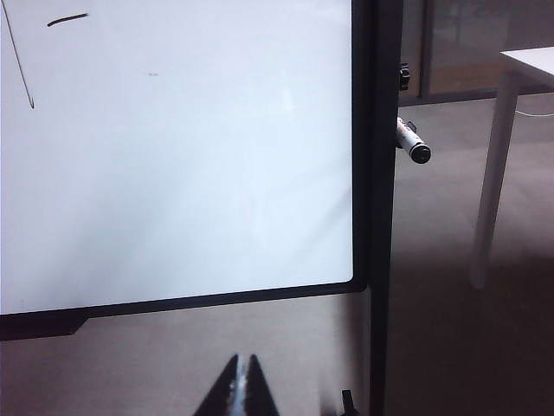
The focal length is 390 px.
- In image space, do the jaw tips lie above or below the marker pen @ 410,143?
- Below
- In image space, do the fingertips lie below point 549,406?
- No
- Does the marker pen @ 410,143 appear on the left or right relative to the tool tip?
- Right
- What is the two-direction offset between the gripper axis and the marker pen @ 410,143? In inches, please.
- Right: 4.5 in; down: 1.9 in
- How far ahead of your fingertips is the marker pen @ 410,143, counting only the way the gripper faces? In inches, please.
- Around 10.1 in
